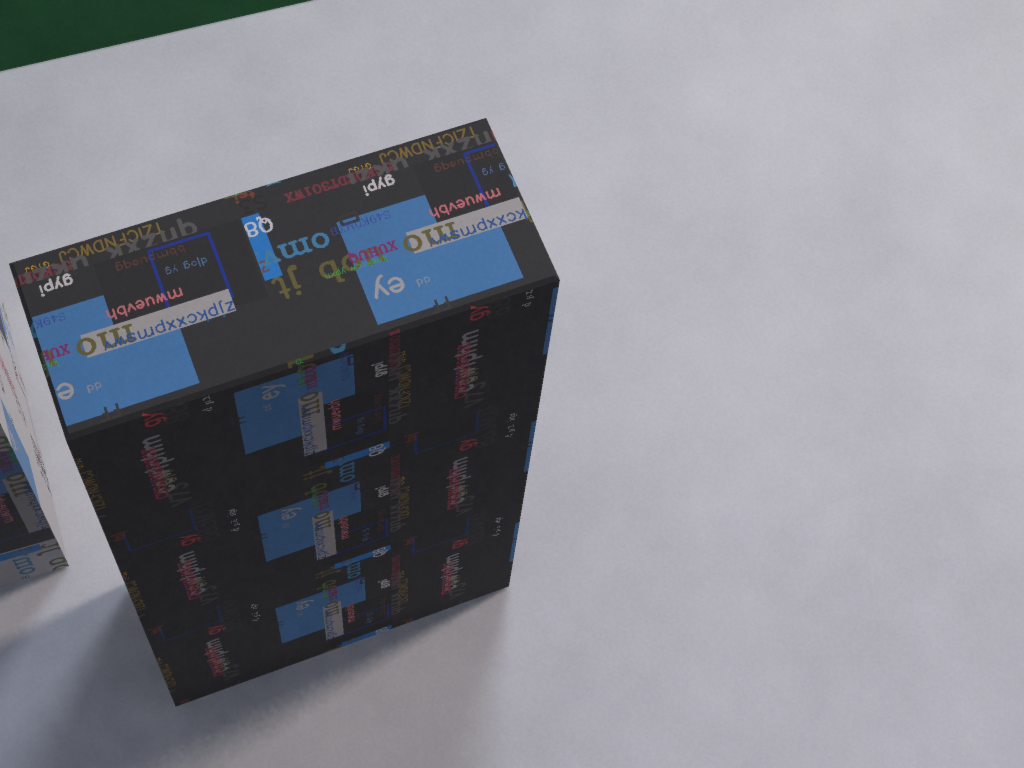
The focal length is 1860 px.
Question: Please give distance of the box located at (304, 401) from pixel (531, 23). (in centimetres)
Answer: Estimated: 24.7 centimeters.

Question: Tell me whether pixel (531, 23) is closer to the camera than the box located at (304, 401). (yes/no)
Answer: no

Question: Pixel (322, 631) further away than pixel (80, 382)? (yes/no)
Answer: yes

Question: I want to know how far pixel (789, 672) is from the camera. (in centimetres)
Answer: Around 46.4 centimeters.

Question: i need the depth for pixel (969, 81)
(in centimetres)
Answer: Depth: 54.2 centimeters.

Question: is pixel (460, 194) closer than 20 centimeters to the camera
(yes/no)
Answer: no

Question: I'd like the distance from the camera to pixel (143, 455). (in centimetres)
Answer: Depth: 31.8 centimeters.

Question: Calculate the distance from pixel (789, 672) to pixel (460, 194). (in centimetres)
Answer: It's about 19.1 centimeters.

